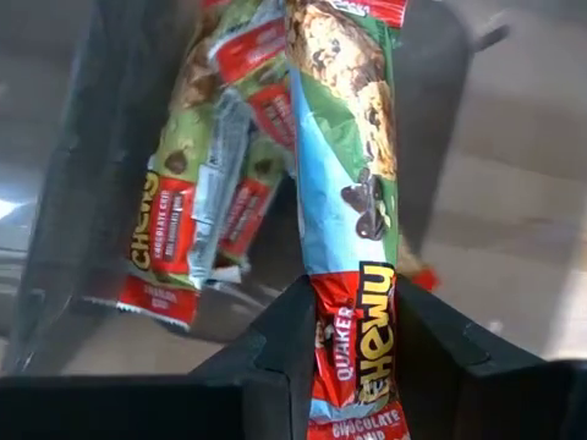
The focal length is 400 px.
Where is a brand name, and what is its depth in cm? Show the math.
Position in the image: (376, 273)
Opposite edges: (374, 401), (376, 263)
Apparent span = √((376 − 374)² + (401 − 263)²) = 138 px
Actual span ≈ 3.3 cm
Distance from the camera = focal length × actual span / apparent span = 400 × 3.3 / 138 = 9.6 cm
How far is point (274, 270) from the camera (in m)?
0.184
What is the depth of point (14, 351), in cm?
17.4
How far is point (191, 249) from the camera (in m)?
0.134
